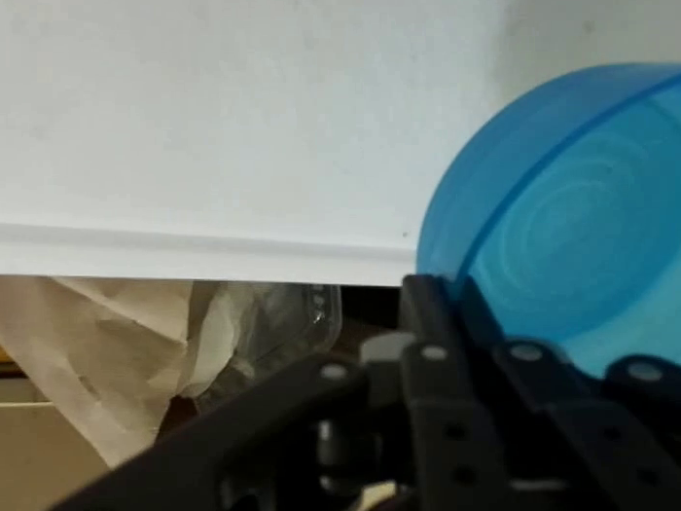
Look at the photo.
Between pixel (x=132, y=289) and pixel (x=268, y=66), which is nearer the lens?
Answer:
Pixel (x=268, y=66).
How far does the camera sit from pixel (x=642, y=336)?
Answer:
Roughly 8.6 inches.
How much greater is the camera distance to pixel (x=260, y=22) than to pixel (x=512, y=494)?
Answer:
Roughly 4.3 inches.
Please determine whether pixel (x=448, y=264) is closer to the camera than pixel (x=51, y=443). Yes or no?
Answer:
Yes.
